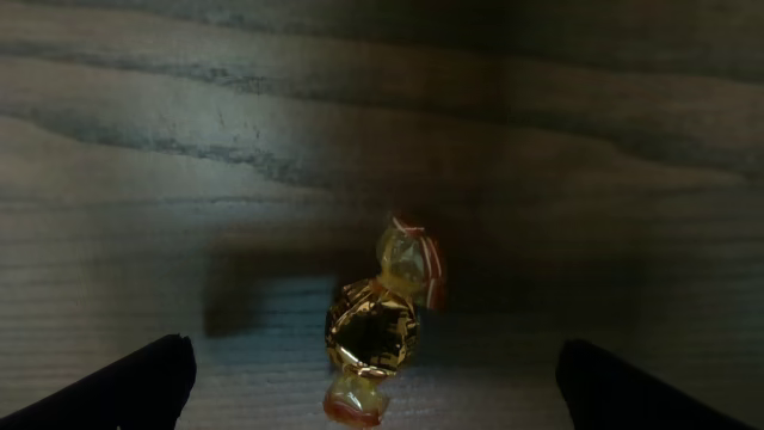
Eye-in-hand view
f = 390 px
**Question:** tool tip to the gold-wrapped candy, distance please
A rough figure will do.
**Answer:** About 1 cm.

